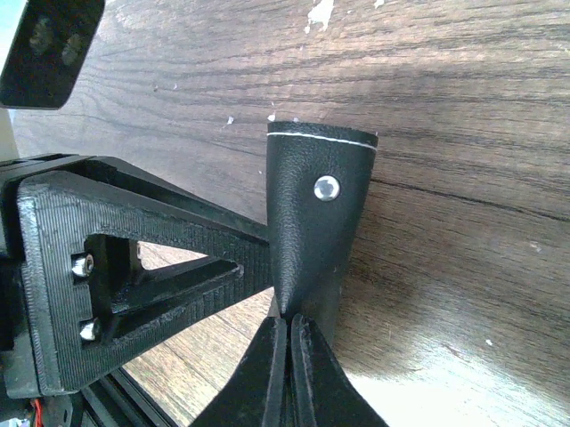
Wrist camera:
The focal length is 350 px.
distance point column 57, row 20 to point column 398, row 169 (inches) ... 5
point column 298, row 207 distance from lens (inches) ... 4
point column 149, row 409 compared to point column 398, row 169, nearer ... point column 398, row 169
distance between point column 174, row 202 and point column 408, row 334 (inches) ... 4
nearer the camera, point column 408, row 334 or point column 160, row 351 ... point column 408, row 334
measured depth of point column 57, row 20 (inches) ... 4
